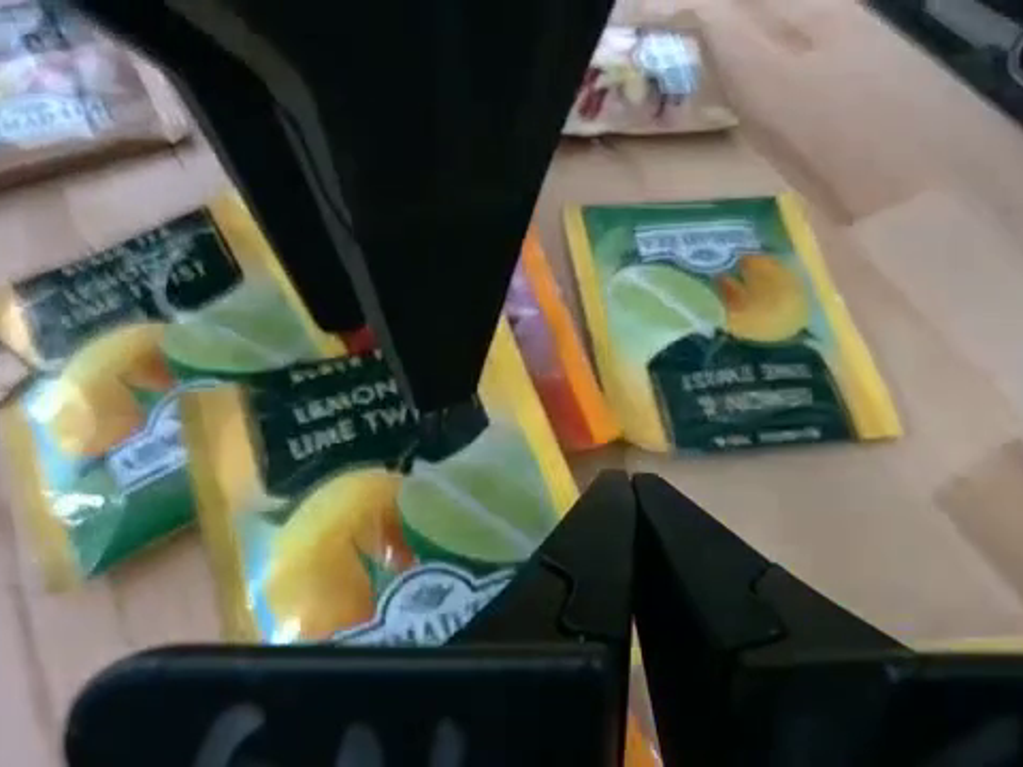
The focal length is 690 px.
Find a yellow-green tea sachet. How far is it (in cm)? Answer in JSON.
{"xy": [736, 369], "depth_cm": 15.6}
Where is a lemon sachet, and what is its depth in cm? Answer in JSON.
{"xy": [376, 510], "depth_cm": 12.4}
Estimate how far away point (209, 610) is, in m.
0.122
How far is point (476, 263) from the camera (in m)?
0.098
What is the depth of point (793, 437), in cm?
14.9
